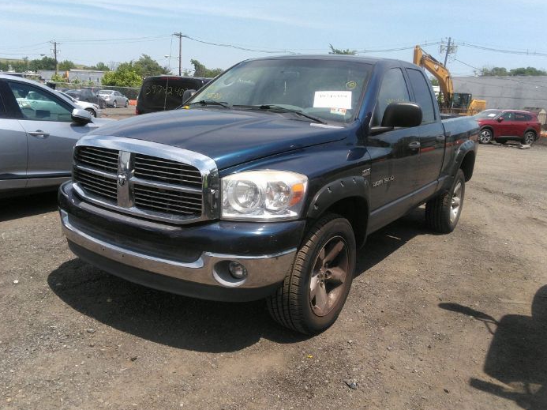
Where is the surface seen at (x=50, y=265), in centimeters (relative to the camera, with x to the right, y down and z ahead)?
(-204, 55, 430)

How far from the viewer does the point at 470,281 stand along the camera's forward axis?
15.6ft

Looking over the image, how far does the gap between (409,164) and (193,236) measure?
2507 mm

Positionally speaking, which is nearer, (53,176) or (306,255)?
(306,255)

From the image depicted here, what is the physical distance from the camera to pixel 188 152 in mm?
2818

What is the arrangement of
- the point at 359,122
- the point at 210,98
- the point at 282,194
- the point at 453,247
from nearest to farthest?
1. the point at 282,194
2. the point at 359,122
3. the point at 210,98
4. the point at 453,247

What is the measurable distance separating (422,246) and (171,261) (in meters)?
3.73

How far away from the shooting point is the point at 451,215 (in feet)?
20.5

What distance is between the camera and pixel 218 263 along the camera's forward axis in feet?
9.07

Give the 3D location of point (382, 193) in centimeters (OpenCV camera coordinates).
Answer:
(90, -9, 406)

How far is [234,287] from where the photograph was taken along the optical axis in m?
2.82

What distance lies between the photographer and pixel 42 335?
10.3 ft

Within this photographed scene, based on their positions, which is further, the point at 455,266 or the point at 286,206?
the point at 455,266

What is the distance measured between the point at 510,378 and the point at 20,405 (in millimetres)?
2932

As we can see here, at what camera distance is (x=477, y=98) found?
6195 cm

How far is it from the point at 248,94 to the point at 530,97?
62.9 metres

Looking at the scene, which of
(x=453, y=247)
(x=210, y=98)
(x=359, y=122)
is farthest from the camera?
(x=453, y=247)

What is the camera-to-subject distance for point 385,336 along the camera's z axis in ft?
11.6

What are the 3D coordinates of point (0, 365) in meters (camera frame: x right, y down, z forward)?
(-1.63, 0.96, 2.80)

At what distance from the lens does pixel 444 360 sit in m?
3.29

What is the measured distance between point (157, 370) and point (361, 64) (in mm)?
2927

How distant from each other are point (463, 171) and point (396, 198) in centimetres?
275

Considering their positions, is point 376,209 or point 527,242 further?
point 527,242
